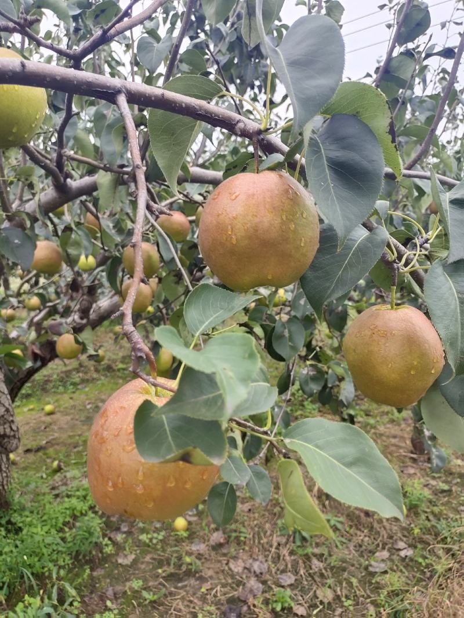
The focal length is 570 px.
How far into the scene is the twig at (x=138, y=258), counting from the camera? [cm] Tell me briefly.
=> Around 38.2 cm.
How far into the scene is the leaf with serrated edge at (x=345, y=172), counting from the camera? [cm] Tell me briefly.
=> Around 44.6 cm.
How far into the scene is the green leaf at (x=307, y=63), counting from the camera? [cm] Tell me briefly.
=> Around 40.7 cm.
